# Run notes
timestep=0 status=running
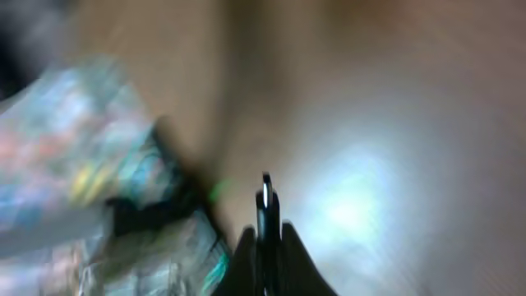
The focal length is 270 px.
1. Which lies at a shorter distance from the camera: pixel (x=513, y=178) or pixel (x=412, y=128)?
Pixel (x=513, y=178).
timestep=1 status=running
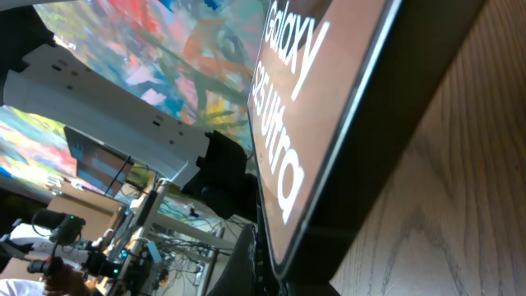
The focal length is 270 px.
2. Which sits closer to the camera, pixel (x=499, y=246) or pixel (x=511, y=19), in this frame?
Pixel (x=499, y=246).
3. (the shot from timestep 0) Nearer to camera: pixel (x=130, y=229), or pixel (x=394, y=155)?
Pixel (x=394, y=155).
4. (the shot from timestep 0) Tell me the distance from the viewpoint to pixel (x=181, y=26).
0.511 m.
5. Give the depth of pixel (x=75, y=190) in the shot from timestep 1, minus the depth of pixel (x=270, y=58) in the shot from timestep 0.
3.118 m.
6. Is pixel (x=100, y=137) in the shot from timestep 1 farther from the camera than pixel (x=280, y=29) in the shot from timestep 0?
Nope.
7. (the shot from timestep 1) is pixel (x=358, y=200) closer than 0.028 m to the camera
Nope.
